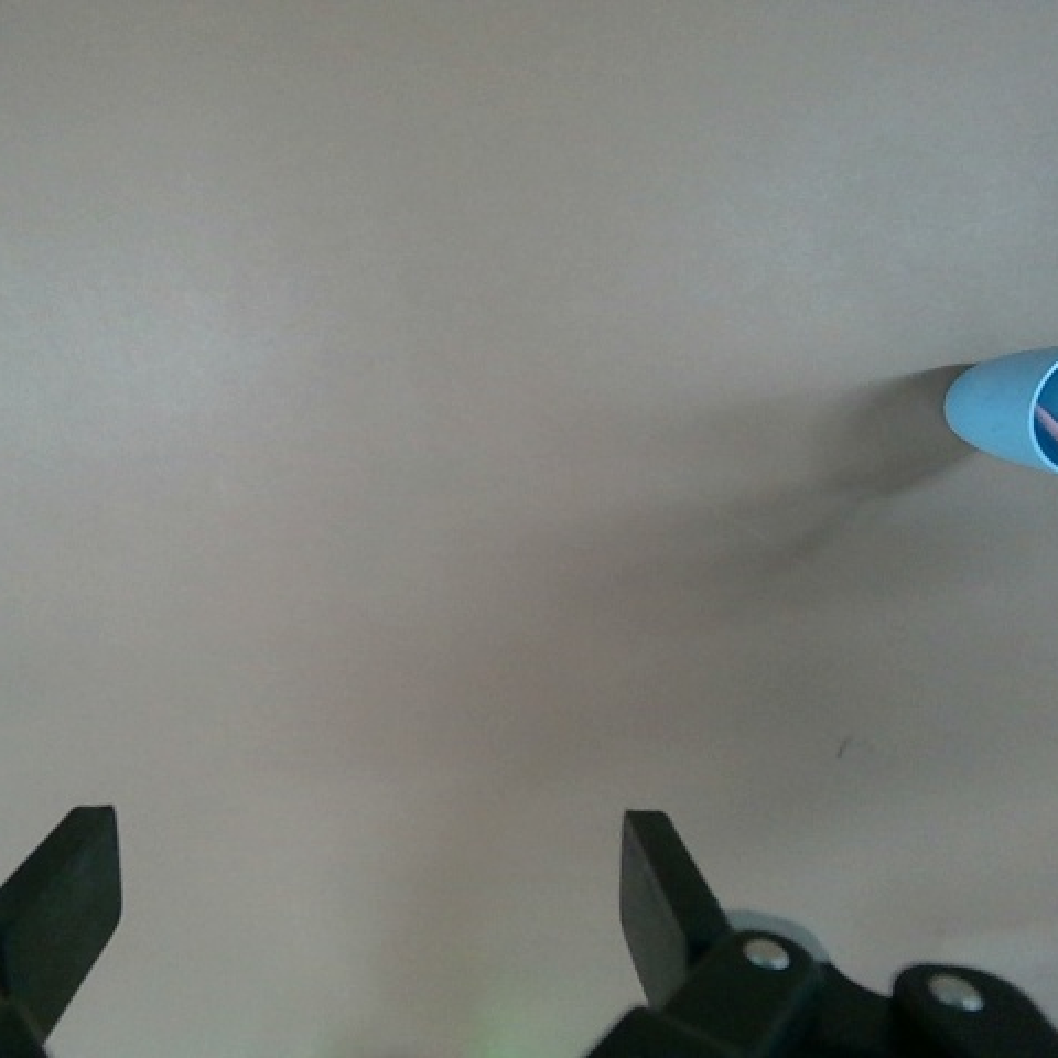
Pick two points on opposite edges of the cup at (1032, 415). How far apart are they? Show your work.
Physical size ≈ 7.2 cm
Edges: (1032, 351), (1032, 466)
Size in pixels = 466 - 351 = 115 px
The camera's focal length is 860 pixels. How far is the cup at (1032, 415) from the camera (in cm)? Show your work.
Depth = focal length × physical size / size in pixels = 860 × 7.2 / 115 = 53.8 cm
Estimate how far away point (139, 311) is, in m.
0.574
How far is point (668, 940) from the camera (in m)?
0.120
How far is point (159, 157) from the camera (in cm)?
55.5
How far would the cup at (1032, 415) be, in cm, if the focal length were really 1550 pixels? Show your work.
Depth = focal length × physical size / size in pixels = 1550 × 7.2 / 115 = 97.0 cm
